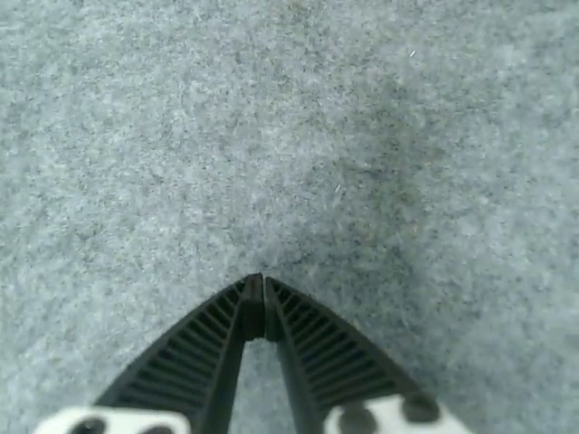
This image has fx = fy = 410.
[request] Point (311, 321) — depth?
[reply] It's about 106mm away.
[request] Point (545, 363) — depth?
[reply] 144mm, roughly.
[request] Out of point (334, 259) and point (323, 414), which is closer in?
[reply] Looks like point (323, 414).
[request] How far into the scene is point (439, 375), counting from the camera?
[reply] Somewhere near 144mm.
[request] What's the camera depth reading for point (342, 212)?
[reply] Approximately 162mm.
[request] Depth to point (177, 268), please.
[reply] 158mm, roughly.
